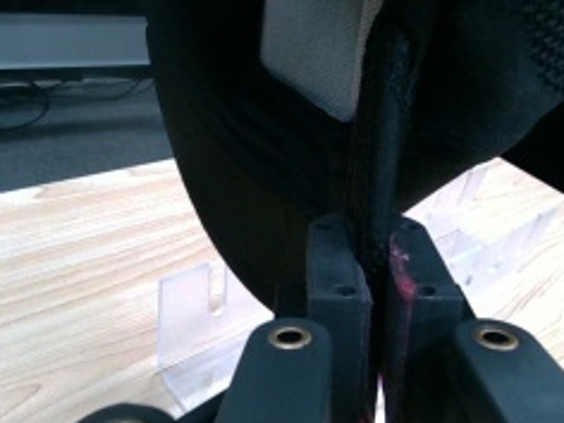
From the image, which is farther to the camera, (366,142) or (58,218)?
(58,218)

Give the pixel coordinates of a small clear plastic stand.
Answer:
[199,323]

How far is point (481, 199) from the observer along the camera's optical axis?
50.7 centimetres

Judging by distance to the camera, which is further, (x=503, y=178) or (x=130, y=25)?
(x=130, y=25)

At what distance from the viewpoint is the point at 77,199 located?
401 mm

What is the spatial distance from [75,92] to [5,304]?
1.841m

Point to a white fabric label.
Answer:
(323,22)

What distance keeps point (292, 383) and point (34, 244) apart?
334 mm

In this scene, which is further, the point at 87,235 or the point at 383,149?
the point at 87,235

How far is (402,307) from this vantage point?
78 millimetres

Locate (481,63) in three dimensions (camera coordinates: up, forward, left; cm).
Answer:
(2.2, 7.7, -3.0)

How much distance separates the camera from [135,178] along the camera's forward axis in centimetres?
43.8

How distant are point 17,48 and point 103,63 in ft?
0.819

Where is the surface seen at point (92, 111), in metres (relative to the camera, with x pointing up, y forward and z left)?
(0.354, 1.885, 0.668)

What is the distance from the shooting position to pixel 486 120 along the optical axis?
8.5cm

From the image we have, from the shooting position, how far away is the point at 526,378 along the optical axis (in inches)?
2.39

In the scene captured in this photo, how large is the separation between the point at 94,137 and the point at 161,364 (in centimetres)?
158.2

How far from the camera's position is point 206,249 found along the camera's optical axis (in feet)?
1.238

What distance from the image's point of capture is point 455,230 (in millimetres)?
451
